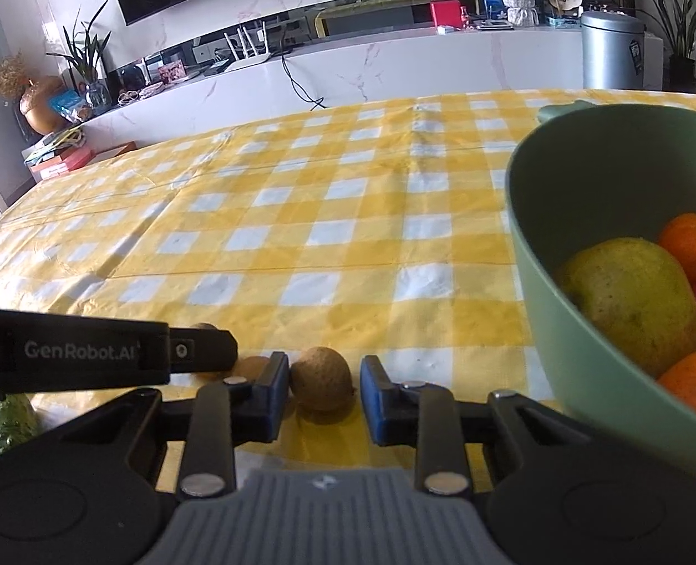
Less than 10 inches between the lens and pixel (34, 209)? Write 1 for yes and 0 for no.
0
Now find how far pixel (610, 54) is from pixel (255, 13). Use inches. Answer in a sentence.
I get 59.0 inches.
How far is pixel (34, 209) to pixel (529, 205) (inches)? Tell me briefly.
Estimated: 26.0 inches.
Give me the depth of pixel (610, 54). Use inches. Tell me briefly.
41.6 inches.
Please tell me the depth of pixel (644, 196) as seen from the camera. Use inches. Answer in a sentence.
That's 7.0 inches.
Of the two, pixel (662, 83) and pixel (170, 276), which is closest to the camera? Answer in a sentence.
The closer one is pixel (170, 276).
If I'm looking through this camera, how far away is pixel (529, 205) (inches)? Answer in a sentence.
I'd estimate 5.4 inches.
